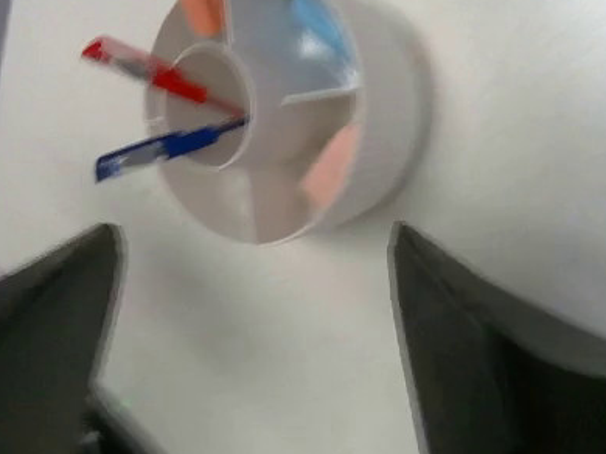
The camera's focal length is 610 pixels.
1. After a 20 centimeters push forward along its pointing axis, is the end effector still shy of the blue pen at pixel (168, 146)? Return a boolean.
False
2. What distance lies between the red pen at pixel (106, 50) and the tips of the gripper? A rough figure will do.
Approximately 18 centimeters.
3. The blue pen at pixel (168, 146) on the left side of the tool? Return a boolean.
True
